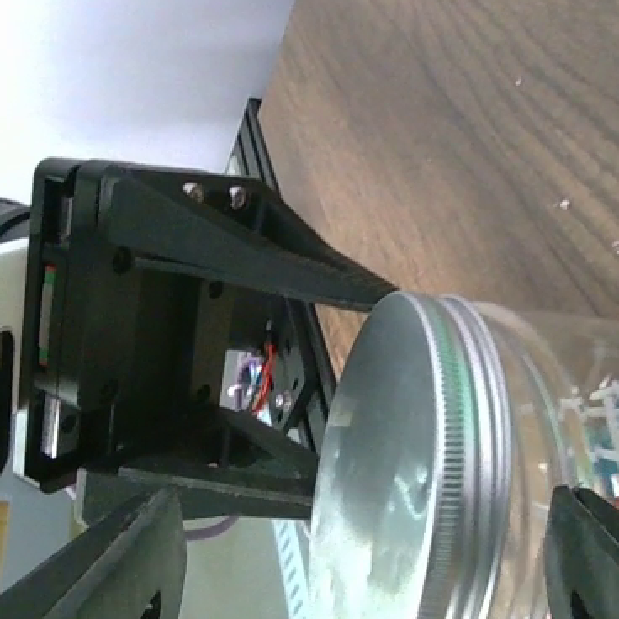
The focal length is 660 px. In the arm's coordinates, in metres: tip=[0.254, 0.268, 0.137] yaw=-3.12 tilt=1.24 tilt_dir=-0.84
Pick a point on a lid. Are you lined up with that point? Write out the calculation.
Lid: at (414, 463)
Where the gripper would land if lowered vertically: (498, 529)
Offset right in the image ≈ -0.012 m
Offset up in the image ≈ 0.011 m
Image right, in the arm's axes = (cos(yaw), sin(yaw)) = (cos(-3.12), sin(-3.12)) = (-1.000, -0.022)
Image up, in the arm's axes = (-sin(yaw), cos(yaw)) = (0.022, -1.000)
Move = offset right × image right + offset up × image up = -0.012 × (-1.000, -0.022) + 0.011 × (0.022, -1.000) = (0.012, -0.011) m
Target = tip + move = (0.254, 0.268) + (0.012, -0.011) = (0.266, 0.257) m
Length of the move = √(0.012² + (-0.011)²) = 0.016 m
Lined up (within 0.02 m)? 0.016 < 0.02, so yes
